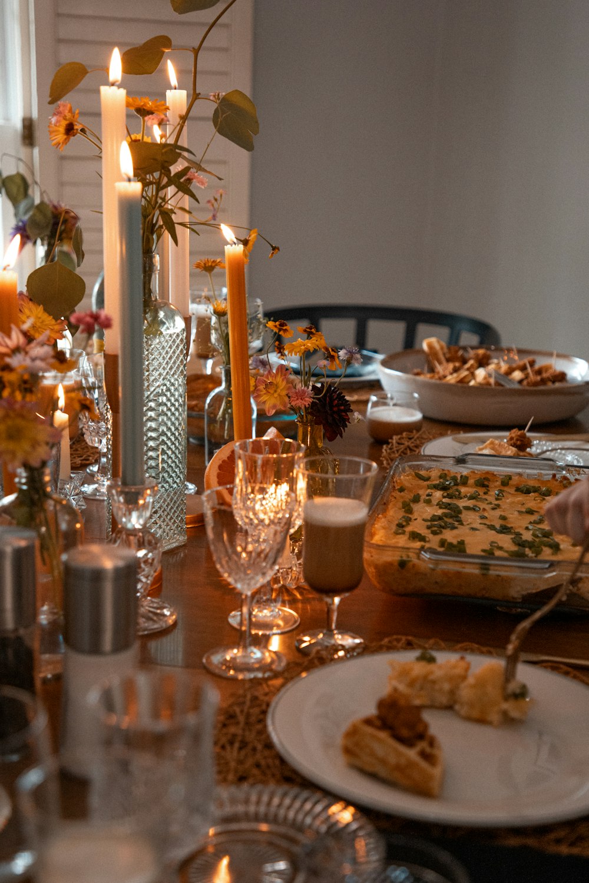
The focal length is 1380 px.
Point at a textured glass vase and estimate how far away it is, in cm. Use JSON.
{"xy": [164, 411], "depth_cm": 127.9}
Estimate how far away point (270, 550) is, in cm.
108.3
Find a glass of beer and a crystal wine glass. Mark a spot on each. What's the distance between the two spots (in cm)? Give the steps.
Glass of beer: at (334, 540), depth ≈ 110.1 cm
Crystal wine glass: at (270, 475), depth ≈ 113.7 cm
Difference across the image ≈ 7.3 cm
Depth difference = 113.7 − 110.1 = 3.6 cm
Distance = √(difference across the image² + depth difference²) = √(7.3² + 3.6²) = 8.1 cm
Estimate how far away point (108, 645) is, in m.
0.948
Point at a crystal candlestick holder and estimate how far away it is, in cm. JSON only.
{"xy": [142, 547], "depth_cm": 114.8}
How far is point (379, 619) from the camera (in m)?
1.184
